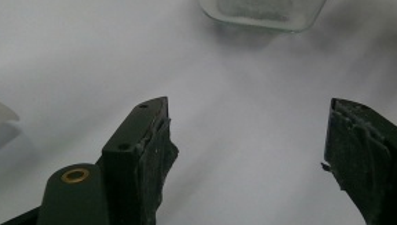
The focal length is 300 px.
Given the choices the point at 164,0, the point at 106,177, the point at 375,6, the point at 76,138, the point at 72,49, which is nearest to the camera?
the point at 106,177

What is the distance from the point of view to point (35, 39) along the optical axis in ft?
0.564

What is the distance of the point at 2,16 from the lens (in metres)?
0.176

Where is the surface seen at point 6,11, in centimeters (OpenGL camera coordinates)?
(-10.9, 5.7, -17.8)

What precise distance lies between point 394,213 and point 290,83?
0.410 feet

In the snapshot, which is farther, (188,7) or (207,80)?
(188,7)

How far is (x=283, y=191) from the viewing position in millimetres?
153

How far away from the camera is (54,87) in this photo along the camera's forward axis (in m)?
0.160

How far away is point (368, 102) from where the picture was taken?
192 millimetres

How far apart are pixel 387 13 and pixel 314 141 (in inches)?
6.16

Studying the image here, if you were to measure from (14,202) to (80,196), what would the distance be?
0.291 ft

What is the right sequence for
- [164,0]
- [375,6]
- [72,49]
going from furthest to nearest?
[375,6] → [164,0] → [72,49]

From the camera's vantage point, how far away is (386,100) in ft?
0.645

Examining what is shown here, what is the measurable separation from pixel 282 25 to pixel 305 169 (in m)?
0.107

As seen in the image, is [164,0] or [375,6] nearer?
[164,0]

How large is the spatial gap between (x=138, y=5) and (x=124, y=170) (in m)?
0.154

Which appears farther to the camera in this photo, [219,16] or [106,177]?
[219,16]

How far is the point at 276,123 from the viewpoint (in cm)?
17.2

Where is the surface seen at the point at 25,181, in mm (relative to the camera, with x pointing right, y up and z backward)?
(-76, -30, -136)

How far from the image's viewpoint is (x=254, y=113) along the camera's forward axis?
17.3 cm

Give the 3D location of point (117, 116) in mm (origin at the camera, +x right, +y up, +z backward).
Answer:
(-41, -2, -158)

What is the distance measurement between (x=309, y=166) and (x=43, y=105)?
14.3 cm

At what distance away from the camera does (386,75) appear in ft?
0.683
